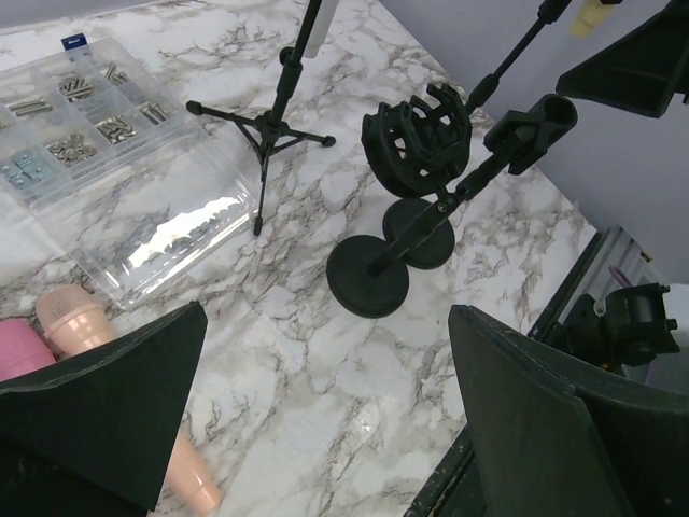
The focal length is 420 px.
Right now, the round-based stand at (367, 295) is 14.2 inches from the gripper tips.
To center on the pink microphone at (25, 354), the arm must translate left.
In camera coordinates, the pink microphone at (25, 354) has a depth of 13.2 inches.
